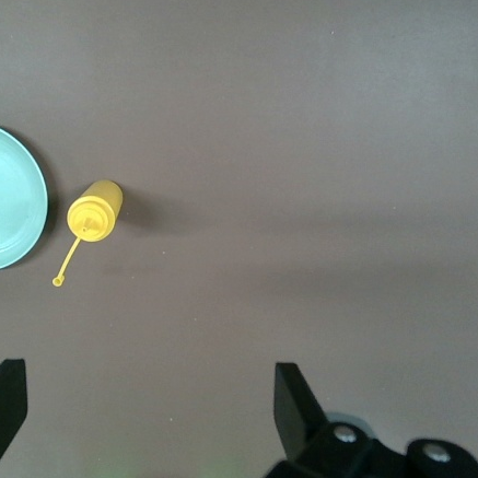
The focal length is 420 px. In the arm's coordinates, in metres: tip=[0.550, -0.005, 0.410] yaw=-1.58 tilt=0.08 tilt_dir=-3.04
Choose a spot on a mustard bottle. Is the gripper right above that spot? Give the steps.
Mustard bottle: pixel (95, 210)
Spot straight below the gripper: (168, 202)
Gap right in the image ≈ -0.069 m
Gap up in the image ≈ 0.016 m
Image right, in the arm's axes = (cos(yaw), sin(yaw)) = (cos(-1.58), sin(-1.58)) = (-0.009, -1.000)
Image up, in the arm's axes = (-sin(yaw), cos(yaw)) = (1.000, -0.009)
Move = gap right × image right + gap up × image up = -0.069 × (-0.009, -1.000) + 0.016 × (1.000, -0.009) = (0.017, 0.069) m
New position = tip + move = (0.550, -0.005) + (0.017, 0.069) = (0.567, 0.064) m
Length of the move = √(0.017² + 0.069²) = 0.071 m
Lined up (within 0.02 m)? 0.071 ≥ 0.02, so no
